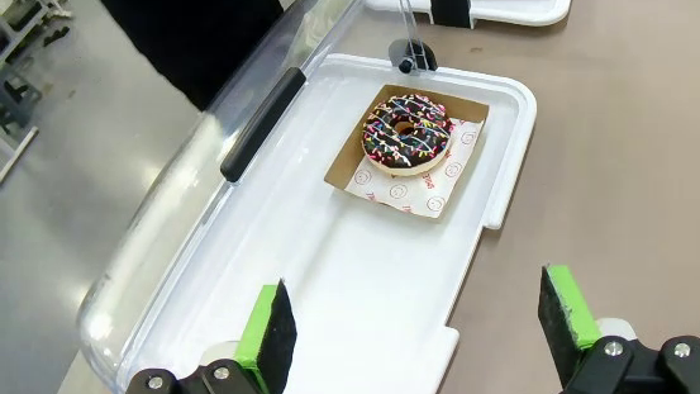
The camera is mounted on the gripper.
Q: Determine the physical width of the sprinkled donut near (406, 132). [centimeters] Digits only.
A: 9.1
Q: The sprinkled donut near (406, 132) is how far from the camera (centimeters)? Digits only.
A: 46.9
